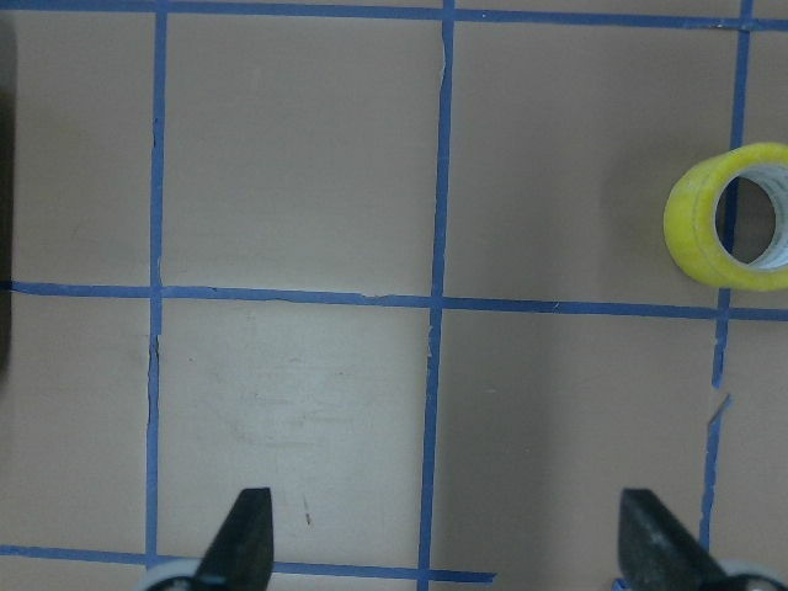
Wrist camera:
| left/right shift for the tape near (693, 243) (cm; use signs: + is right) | 21.2 |
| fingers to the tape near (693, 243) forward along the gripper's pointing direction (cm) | 28.7 |
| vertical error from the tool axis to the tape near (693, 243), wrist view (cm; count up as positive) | 6.7 |
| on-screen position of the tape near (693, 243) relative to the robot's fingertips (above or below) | above |
